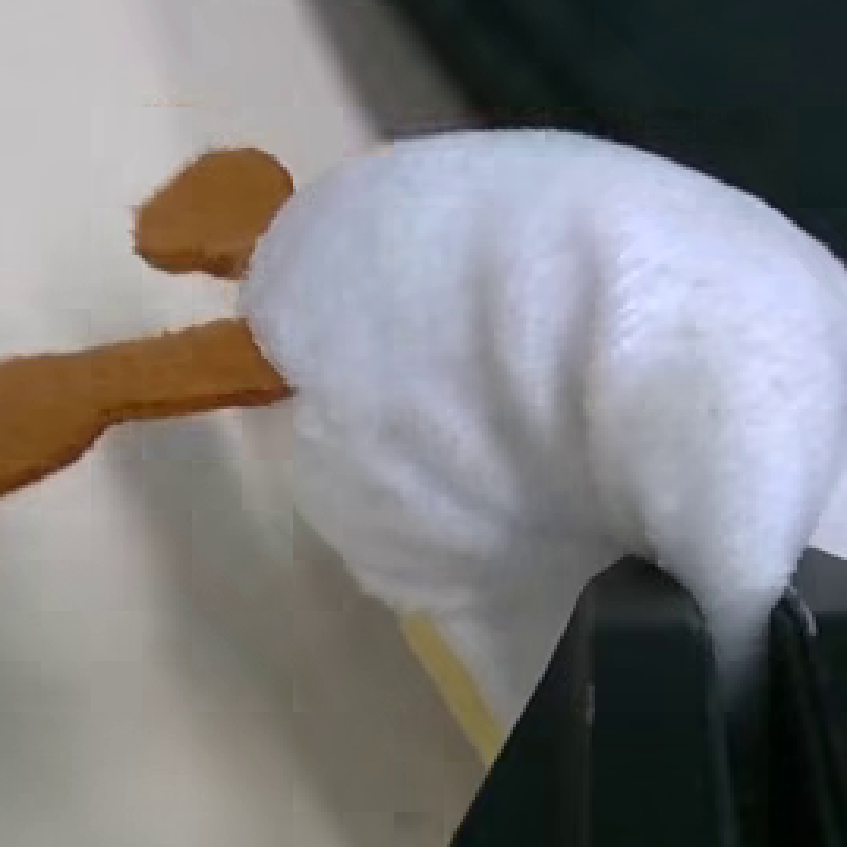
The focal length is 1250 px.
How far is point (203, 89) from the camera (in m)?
0.241
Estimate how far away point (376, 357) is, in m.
0.104
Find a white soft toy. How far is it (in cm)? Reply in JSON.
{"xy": [565, 357], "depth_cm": 9.5}
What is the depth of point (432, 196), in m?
0.107
